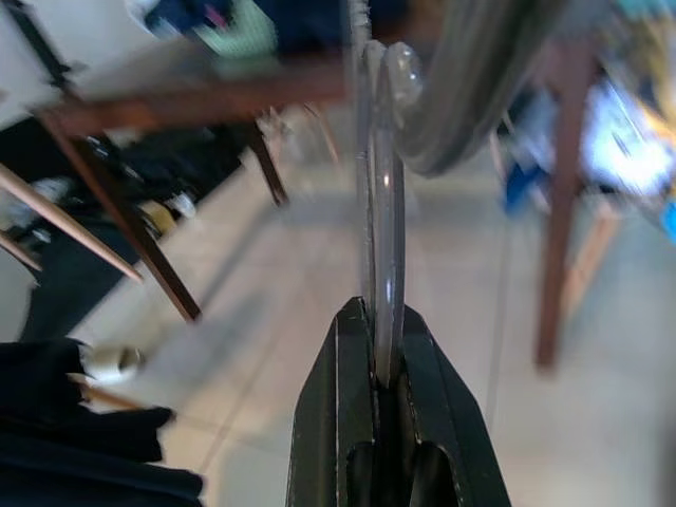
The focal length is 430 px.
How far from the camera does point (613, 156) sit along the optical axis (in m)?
0.70

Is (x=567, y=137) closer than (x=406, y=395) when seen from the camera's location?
No

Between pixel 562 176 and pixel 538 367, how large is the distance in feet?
1.44

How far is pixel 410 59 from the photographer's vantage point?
66 mm

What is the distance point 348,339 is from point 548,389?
942 mm

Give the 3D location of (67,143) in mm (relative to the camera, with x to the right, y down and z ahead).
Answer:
(-622, -242, 979)

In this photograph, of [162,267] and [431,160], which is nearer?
[431,160]

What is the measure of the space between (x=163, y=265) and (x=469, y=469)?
4.185ft

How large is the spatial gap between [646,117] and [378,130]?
2.504 ft

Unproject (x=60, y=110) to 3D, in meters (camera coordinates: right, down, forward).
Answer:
(-0.595, -0.297, 0.916)

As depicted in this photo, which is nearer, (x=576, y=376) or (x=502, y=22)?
(x=502, y=22)

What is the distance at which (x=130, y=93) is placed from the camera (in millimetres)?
863

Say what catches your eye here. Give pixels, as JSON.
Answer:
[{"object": "hanger", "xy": [381, 211]}]

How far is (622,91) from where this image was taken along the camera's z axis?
0.65 meters

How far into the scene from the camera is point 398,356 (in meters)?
0.08

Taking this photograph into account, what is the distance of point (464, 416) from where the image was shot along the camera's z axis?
0.07 metres

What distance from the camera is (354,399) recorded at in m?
0.07

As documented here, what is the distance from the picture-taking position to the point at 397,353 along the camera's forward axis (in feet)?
0.25
